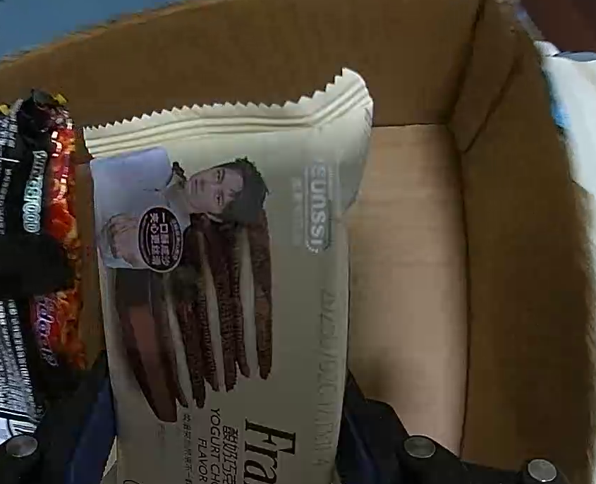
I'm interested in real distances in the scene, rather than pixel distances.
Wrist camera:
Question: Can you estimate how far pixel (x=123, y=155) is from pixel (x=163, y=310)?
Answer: 33 millimetres.

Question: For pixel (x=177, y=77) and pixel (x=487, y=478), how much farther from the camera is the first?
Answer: 137 millimetres.

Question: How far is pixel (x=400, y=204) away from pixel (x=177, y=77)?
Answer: 148 millimetres.

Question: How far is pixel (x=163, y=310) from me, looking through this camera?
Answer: 85 millimetres.

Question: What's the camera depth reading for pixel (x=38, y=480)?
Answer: 60 millimetres.

